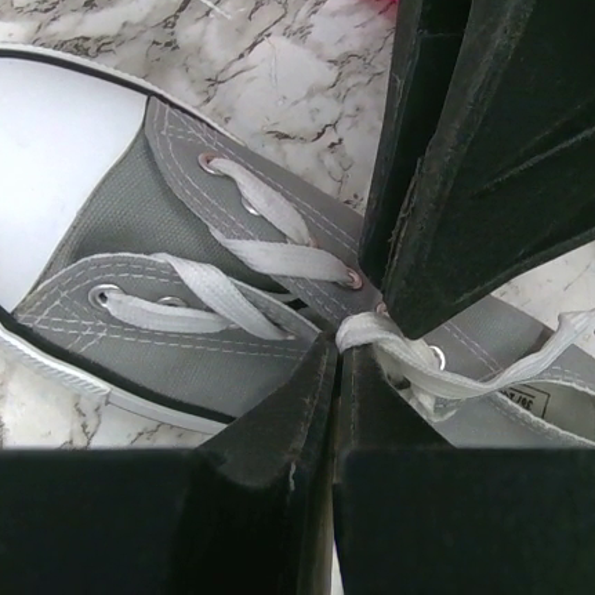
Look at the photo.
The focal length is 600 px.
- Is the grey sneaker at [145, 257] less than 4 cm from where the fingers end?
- no
